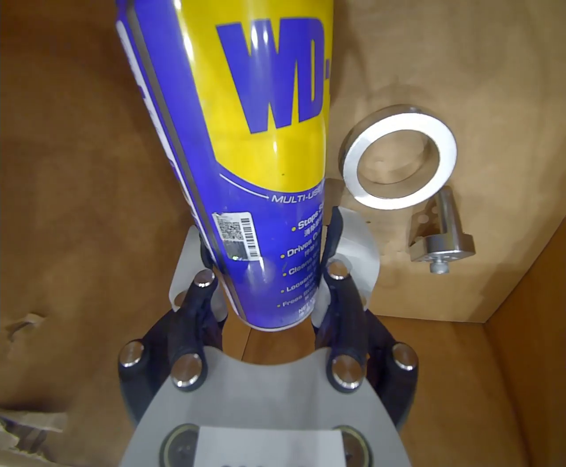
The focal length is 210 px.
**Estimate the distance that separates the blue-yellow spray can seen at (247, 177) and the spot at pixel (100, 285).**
8 cm

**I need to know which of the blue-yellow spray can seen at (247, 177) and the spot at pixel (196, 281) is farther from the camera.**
the spot at pixel (196, 281)

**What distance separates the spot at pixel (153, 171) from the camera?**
11 cm

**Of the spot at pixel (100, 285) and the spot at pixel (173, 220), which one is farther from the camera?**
the spot at pixel (173, 220)

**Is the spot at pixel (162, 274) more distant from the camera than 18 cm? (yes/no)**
no

